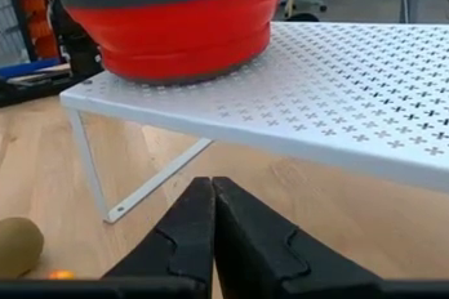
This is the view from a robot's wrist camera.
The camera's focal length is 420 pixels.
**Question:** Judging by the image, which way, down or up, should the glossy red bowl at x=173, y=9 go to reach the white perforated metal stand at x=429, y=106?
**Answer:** down

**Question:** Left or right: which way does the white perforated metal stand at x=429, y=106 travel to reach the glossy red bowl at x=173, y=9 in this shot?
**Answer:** left

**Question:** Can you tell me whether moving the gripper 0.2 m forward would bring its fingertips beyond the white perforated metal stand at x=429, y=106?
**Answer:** yes

